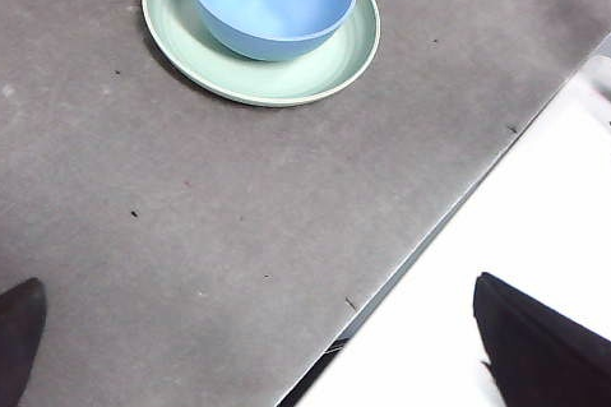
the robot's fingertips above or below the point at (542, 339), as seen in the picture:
above
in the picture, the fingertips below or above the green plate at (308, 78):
below
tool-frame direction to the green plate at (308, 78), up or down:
down
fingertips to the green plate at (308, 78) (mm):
365
